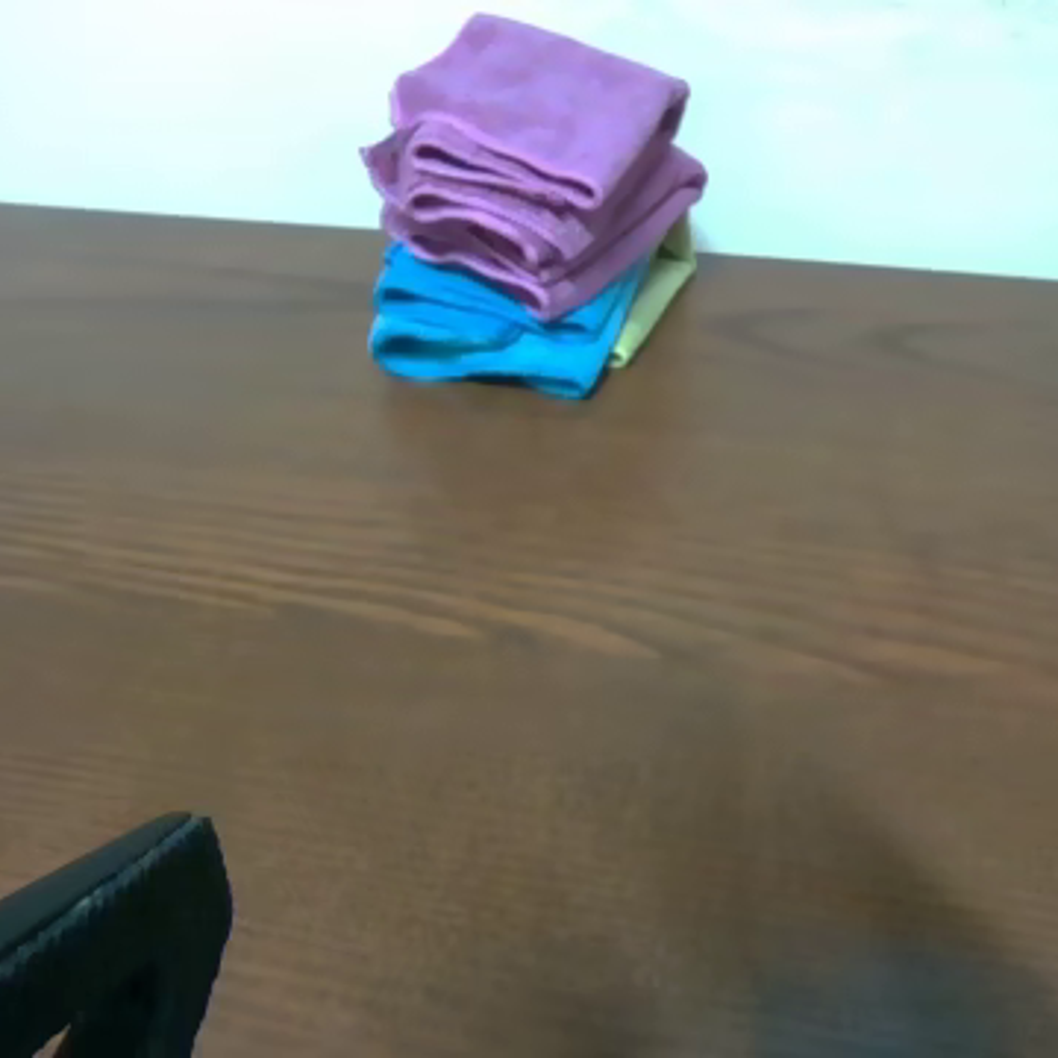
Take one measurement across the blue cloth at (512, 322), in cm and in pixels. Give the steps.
True span ≈ 11.5 cm
Opposite edges: (378, 315), (619, 329)
Span in the image = √((619 − 378)² + (329 − 315)²) = 241 px
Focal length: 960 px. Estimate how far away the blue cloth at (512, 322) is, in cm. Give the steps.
Distance = focal length × true span / span in the image = 960 × 11.5 / 241 = 45.8 cm
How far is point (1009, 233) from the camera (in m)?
0.598
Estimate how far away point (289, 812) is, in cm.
27.8
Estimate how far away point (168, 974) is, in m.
0.086
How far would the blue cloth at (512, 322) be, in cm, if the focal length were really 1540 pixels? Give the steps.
Distance = focal length × true span / span in the image = 1540 × 11.5 / 241 = 73.5 cm
